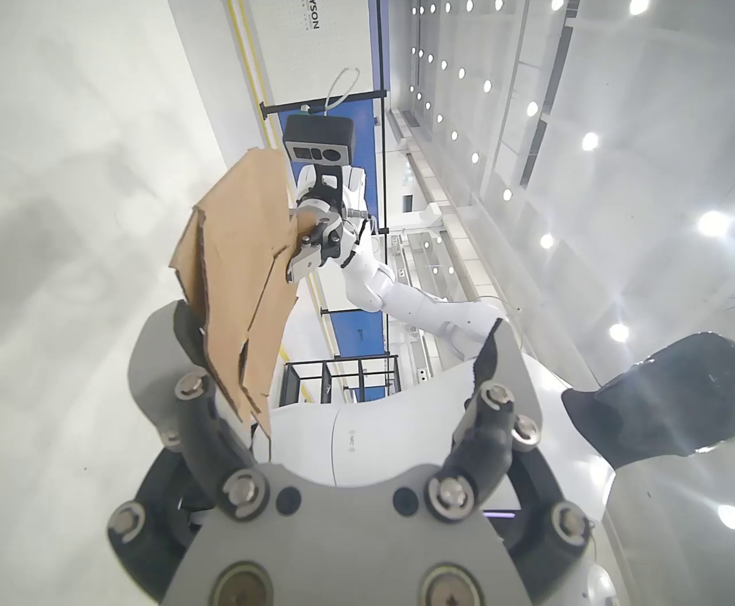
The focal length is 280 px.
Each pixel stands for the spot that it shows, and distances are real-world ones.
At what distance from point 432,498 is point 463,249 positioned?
642.2 cm

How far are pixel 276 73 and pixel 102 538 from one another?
124.74 inches

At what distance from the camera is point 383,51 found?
223.8cm

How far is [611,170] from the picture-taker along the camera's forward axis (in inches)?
118.94

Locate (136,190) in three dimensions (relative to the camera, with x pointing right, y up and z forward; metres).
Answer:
(-0.275, 0.150, 0.337)

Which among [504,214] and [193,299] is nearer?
[193,299]

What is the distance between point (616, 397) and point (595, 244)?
4.112 metres

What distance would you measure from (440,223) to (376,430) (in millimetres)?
6609

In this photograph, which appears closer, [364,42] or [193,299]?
[193,299]

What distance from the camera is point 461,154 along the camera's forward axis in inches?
230.95

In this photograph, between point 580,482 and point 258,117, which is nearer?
point 580,482

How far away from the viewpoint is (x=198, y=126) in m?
0.487

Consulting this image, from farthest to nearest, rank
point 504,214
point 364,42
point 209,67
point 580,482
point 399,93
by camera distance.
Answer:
point 399,93, point 504,214, point 364,42, point 209,67, point 580,482

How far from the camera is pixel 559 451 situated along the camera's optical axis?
0.379 m

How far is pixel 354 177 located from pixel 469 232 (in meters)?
6.280

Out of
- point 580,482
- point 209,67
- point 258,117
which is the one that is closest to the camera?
point 580,482

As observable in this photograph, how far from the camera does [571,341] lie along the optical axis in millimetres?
3911

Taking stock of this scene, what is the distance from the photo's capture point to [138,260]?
0.336 metres

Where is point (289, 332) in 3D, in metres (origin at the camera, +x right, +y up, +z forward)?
(-0.650, -0.257, 2.881)

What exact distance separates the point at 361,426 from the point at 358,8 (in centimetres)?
299.7

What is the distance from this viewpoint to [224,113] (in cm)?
183.5

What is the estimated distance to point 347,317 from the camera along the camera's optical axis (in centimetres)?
442.6

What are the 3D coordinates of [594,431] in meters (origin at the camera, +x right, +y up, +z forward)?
(0.388, -0.196, 0.413)
